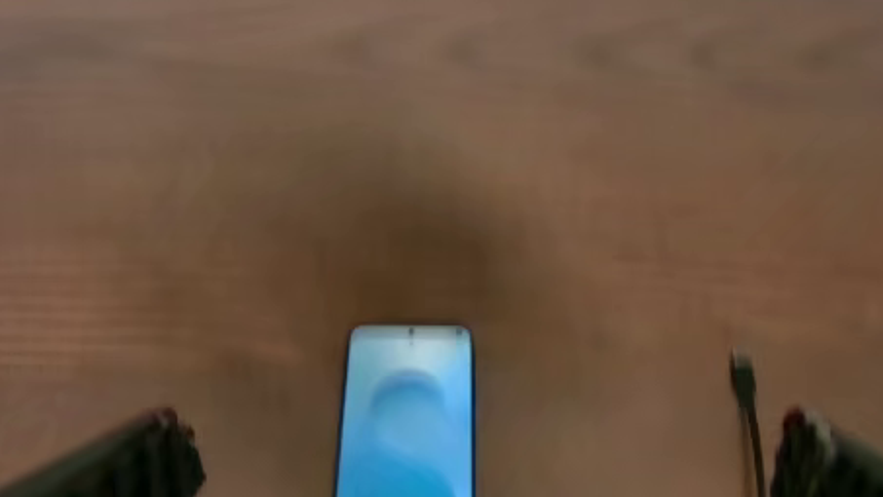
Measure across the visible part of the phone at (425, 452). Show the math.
Real size: about 7.2 cm
Edge pixels: (340, 452), (472, 452)
Apparent size = 472 - 340 = 132 px
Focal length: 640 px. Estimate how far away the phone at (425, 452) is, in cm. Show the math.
Depth = focal length * real size / apparent size = 640 * 7.2 / 132 = 34.9 cm
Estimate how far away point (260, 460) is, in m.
0.34
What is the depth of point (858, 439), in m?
0.38
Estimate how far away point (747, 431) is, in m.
0.38
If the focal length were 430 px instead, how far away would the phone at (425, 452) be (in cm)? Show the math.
Depth = focal length * real size / apparent size = 430 * 7.2 / 132 = 23.5 cm
